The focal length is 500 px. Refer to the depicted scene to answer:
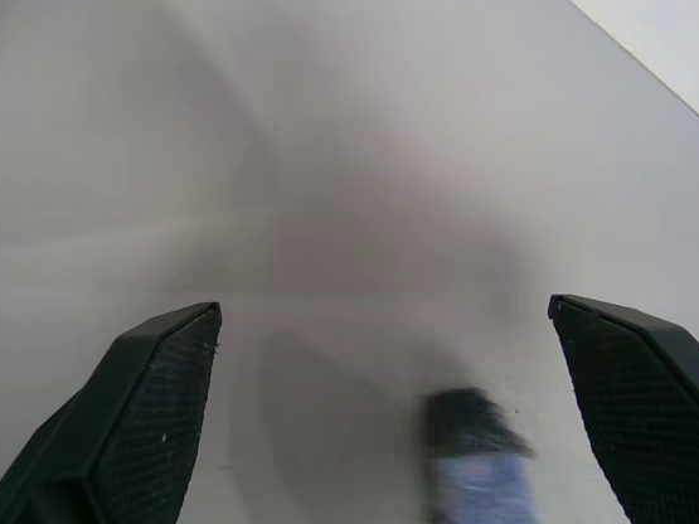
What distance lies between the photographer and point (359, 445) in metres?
0.097

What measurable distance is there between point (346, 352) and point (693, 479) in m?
0.063

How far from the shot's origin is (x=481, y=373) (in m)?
0.103

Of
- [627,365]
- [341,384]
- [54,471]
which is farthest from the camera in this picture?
[341,384]

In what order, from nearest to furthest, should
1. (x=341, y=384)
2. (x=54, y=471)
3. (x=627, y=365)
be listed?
1. (x=54, y=471)
2. (x=627, y=365)
3. (x=341, y=384)

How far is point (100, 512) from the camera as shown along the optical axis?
56 millimetres

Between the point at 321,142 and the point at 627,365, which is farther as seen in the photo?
the point at 321,142

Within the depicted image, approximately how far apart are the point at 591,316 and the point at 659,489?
29 mm

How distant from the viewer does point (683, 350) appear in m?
0.068

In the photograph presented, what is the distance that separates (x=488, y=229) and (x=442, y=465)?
5.7cm

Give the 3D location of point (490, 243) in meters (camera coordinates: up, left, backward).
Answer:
(0.004, -0.034, -0.120)

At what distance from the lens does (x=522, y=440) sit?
0.096 m

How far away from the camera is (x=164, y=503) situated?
0.232 feet

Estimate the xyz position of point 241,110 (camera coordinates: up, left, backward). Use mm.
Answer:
(41, 29, -134)

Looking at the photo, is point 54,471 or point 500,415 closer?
point 54,471

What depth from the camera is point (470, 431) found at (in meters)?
0.098

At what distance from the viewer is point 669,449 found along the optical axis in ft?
0.215

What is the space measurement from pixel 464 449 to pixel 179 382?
0.056 m

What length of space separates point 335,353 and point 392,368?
12 mm

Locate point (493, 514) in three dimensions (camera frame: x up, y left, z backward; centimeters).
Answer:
(-4.6, -2.6, -9.0)

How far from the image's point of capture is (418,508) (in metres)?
0.091

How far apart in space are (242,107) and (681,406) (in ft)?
0.387

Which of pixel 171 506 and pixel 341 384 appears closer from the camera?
pixel 171 506
